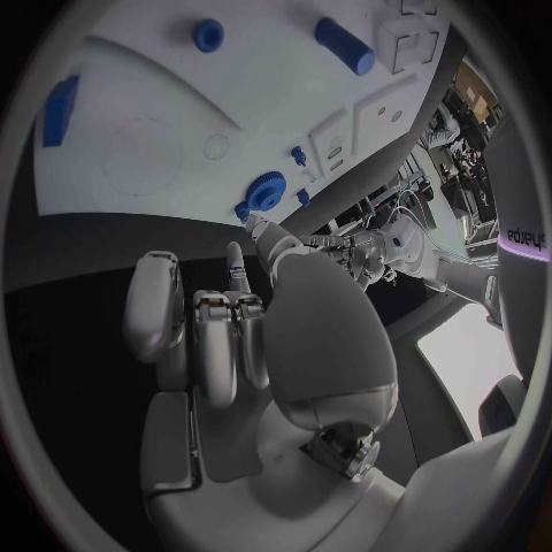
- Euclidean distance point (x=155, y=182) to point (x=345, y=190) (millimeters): 439
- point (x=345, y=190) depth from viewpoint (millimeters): 385
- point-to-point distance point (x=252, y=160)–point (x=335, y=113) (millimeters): 105
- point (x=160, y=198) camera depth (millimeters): 119
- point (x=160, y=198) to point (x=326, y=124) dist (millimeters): 186
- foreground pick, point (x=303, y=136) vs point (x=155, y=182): point (x=155, y=182)
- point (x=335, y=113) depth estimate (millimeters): 128
